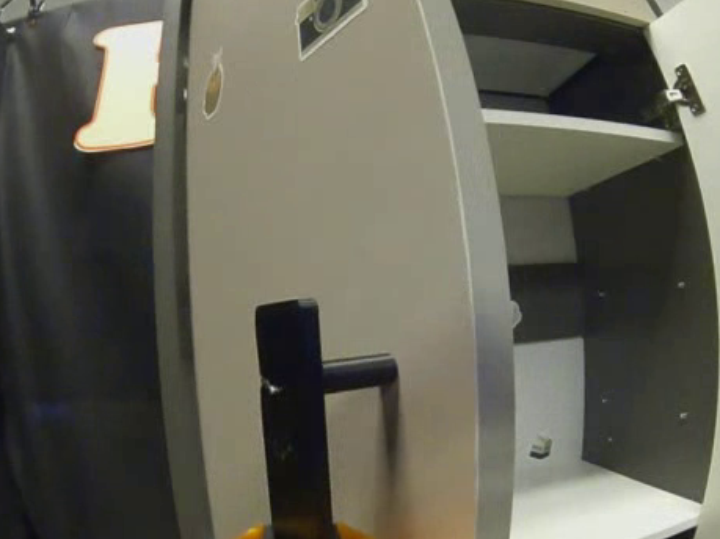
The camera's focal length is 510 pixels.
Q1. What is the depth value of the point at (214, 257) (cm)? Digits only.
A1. 28.4

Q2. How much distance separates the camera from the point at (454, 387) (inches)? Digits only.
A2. 4.8

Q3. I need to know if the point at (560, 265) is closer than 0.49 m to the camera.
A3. no

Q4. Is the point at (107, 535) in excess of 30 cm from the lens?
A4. yes

